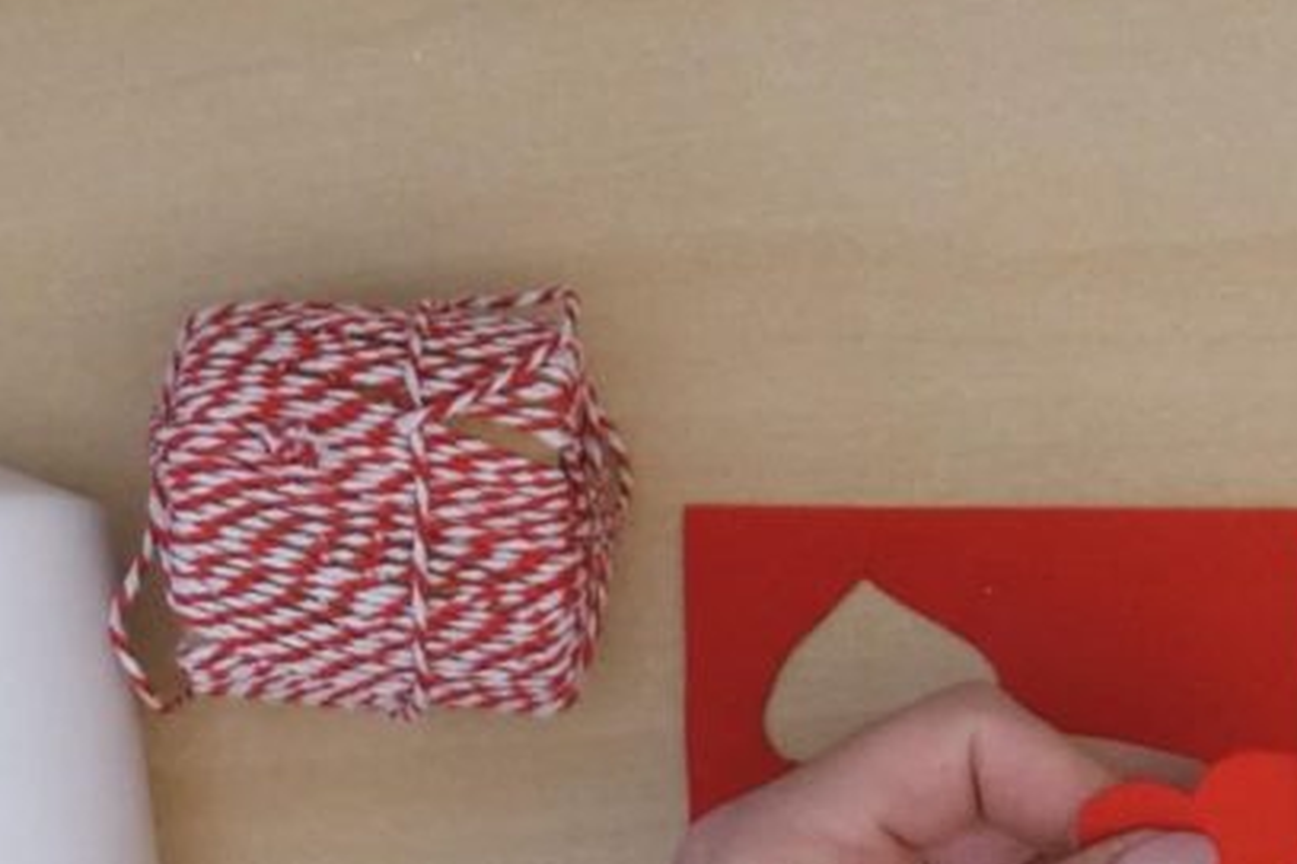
Input: what depth is the red paper square at pixel <1199, 683> at
Answer in centimeters.
Output: 67 centimetres.
Input: Give me the range from the camera to the red and white striped twine at pixel <384, 505>. Answer in centimeters.
Output: 62 centimetres.
Input: Estimate the camera's range to point <116, 661>. Answer in centimeters.
Output: 65 centimetres.
Input: Depth estimate for point <1238, 17>, please. Answer in centimeters.
Output: 68 centimetres.
Input: How far from the camera would you say point <7, 374> is? Answer in centimeters.
Output: 67 centimetres.
